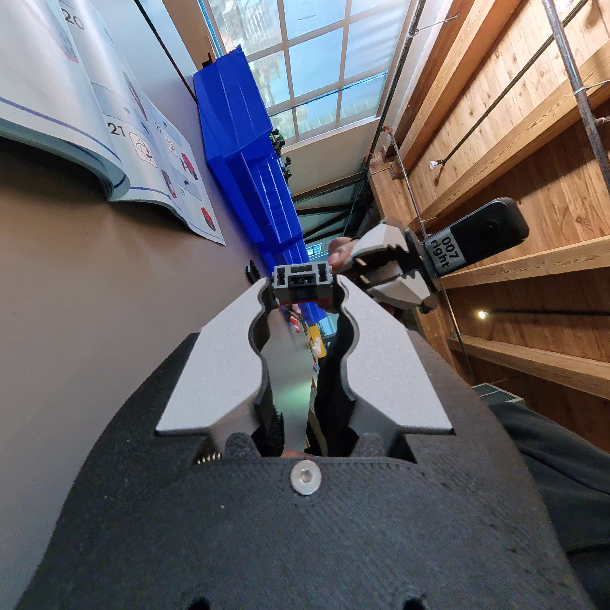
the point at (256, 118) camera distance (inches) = 14
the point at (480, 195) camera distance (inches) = 137
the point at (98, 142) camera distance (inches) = 4
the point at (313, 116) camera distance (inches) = 152
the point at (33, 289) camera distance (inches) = 3
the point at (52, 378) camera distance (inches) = 3
